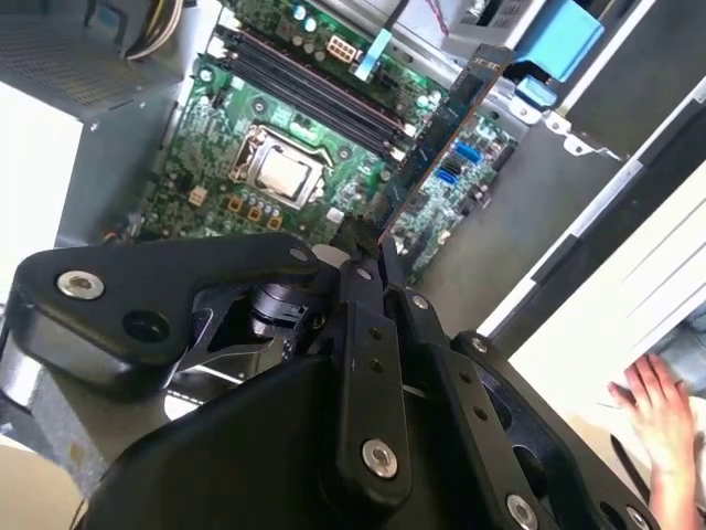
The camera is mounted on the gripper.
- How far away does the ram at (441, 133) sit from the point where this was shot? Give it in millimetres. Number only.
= 145
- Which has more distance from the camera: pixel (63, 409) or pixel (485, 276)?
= pixel (485, 276)
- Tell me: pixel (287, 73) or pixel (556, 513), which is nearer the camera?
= pixel (556, 513)
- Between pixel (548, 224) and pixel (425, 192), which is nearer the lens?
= pixel (548, 224)
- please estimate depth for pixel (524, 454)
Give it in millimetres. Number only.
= 94
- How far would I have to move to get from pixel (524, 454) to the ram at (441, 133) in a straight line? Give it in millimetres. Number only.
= 99
